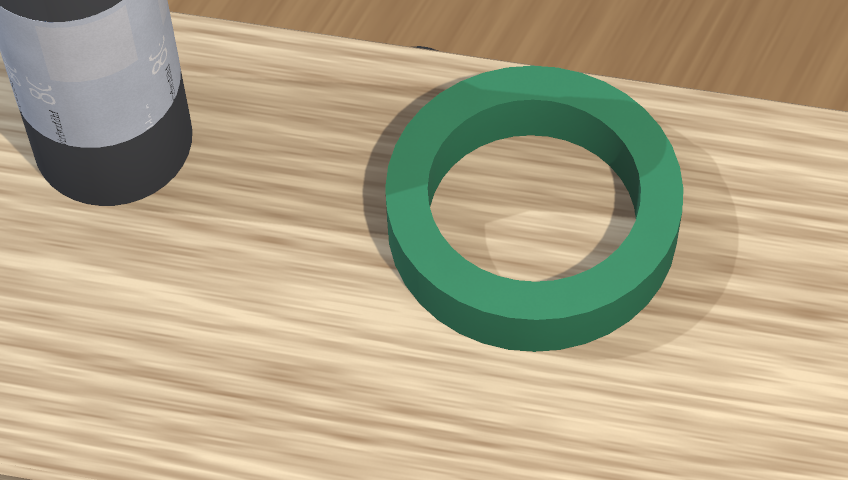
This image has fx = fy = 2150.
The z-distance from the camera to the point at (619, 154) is 0.785 meters.
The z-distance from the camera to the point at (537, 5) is 1.152 meters.
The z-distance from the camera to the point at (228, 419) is 0.750 meters.
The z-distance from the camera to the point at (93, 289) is 0.776 meters.
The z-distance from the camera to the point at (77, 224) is 0.790 meters.
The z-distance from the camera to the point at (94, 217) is 0.792 meters.
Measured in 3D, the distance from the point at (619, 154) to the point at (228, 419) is 0.172 meters.
